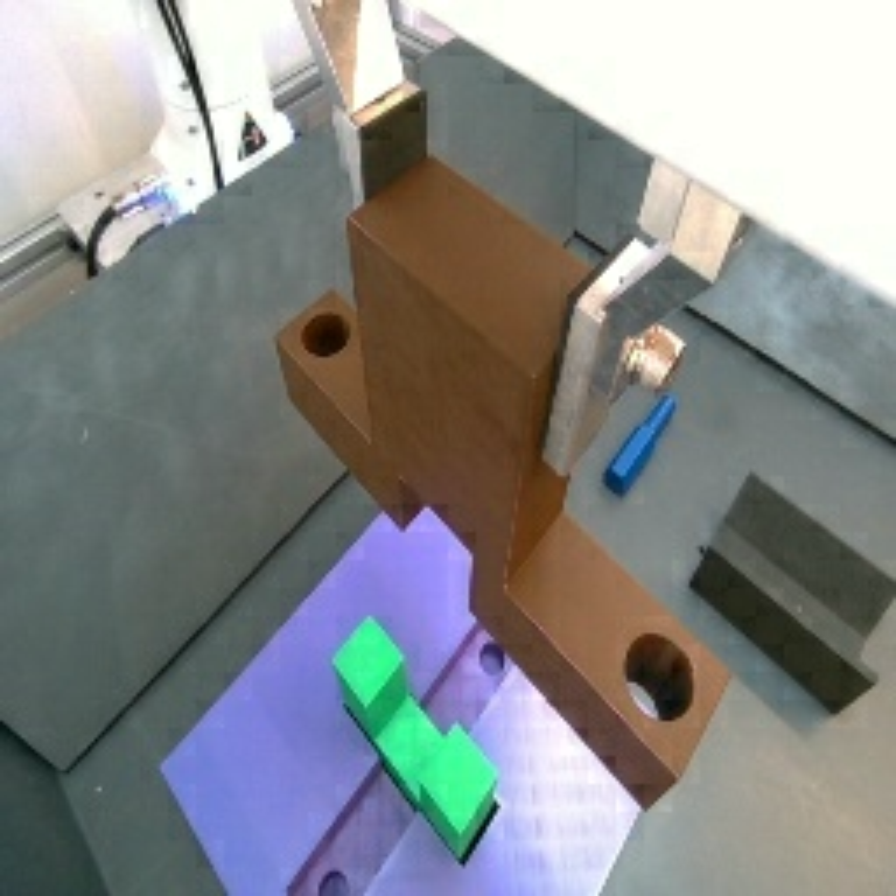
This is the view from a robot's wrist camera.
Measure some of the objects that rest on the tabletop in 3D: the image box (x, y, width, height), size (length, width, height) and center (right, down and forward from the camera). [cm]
1. blue plastic peg: [602, 392, 74, 105], [10.0, 2.2, 1.9], [18.0, -0.2, 50.7] cm

